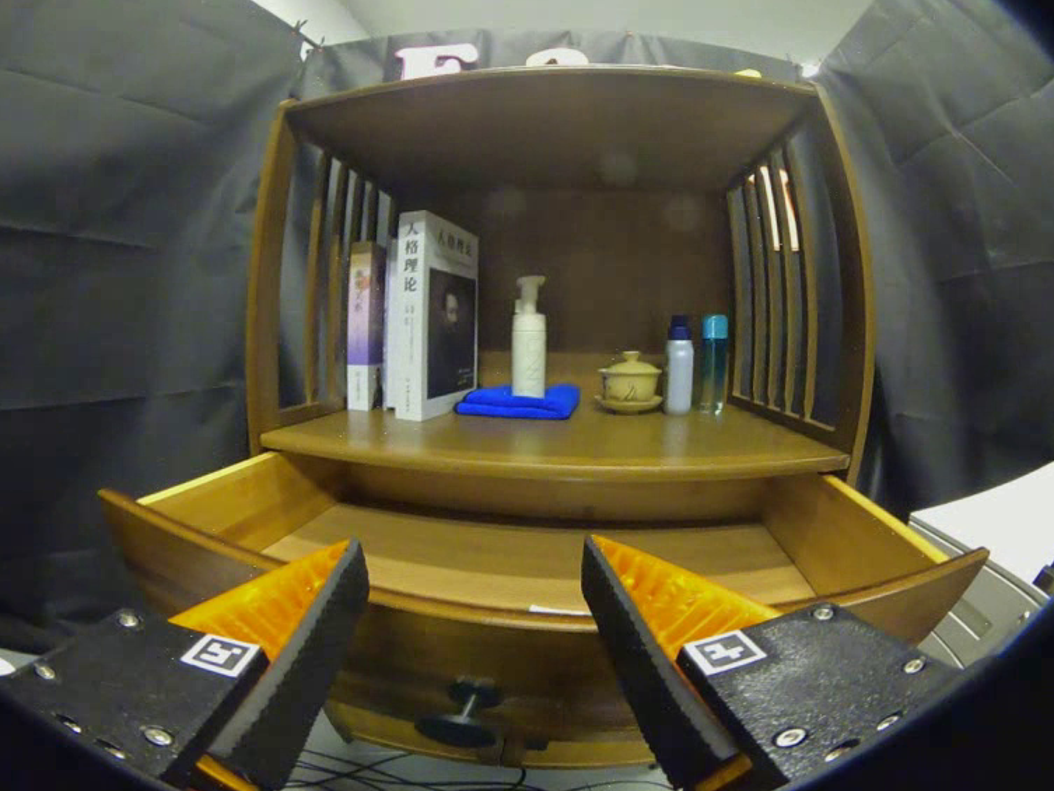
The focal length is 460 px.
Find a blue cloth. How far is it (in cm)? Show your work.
Location: (487, 401)
Opposite edges: (461, 401), (578, 401)
Span in the image = 578 − 461 = 117 px
Actual span ≈ 14.7 cm
Depth = focal length × actual span / span in the image = 460 × 14.7 / 117 = 57.8 cm
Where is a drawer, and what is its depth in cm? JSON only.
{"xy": [475, 611], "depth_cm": 15.6}
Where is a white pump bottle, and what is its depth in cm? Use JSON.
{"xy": [531, 324], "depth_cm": 59.5}
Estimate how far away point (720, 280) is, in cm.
63.6
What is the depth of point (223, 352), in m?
0.965
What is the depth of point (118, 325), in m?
0.733
